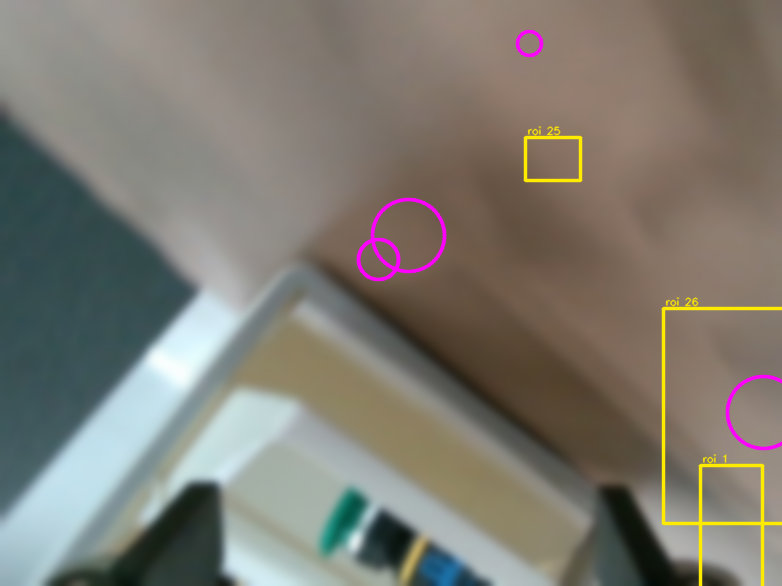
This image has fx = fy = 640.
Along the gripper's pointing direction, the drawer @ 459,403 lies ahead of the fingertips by 23 cm.
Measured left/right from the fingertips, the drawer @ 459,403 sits 2 cm to the right.
